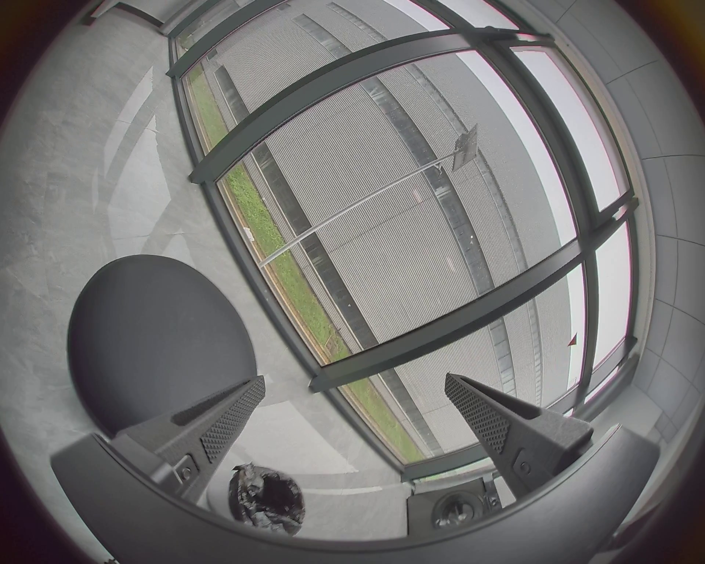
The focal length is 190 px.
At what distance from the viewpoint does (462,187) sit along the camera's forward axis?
0.814 m

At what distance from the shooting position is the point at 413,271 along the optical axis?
3.160ft

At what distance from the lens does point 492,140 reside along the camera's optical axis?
0.687 metres

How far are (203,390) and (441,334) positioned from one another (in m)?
0.945

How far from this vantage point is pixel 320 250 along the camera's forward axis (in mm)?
1015

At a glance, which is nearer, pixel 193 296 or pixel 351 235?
pixel 193 296

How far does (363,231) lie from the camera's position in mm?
952

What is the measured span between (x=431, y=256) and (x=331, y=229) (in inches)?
21.12

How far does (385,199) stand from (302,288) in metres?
0.670

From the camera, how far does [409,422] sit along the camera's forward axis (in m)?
1.240

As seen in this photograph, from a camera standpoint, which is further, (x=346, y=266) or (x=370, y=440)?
(x=370, y=440)

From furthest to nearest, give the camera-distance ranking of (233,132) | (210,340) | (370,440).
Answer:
(370,440)
(233,132)
(210,340)

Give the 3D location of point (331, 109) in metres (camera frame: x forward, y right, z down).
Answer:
(0.805, -0.117, -0.937)

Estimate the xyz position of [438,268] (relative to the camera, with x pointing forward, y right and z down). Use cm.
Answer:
(93.9, 44.6, -7.2)

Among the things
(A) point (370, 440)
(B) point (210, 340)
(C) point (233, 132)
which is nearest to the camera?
(B) point (210, 340)

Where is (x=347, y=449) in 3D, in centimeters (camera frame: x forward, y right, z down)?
(97.6, -3.5, 107.6)

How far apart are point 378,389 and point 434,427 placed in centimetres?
64.6

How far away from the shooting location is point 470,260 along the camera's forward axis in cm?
89.9

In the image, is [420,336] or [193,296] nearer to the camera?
[193,296]

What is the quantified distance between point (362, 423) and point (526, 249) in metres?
1.576

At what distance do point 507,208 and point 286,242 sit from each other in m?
1.231

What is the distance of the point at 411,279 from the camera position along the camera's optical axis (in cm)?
97.7

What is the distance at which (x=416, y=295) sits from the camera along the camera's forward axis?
0.995m
